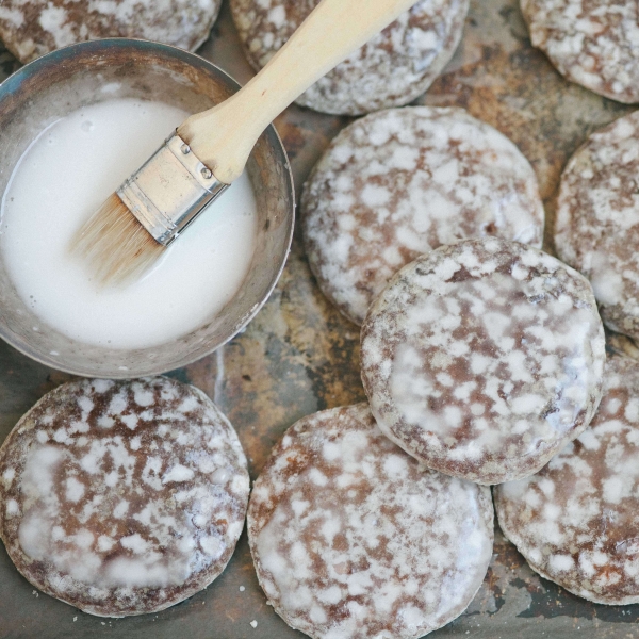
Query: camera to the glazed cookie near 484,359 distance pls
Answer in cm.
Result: Somewhere near 36.9 centimeters.
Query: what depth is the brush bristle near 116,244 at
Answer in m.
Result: Approximately 0.353 meters.
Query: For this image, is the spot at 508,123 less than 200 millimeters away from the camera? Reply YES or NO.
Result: NO.
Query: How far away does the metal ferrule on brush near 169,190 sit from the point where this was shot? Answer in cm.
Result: 34.1 centimeters.
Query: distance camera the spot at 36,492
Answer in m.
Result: It's about 0.376 meters away.
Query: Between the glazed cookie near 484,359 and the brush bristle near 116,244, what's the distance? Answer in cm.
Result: Estimated: 13.2 centimeters.
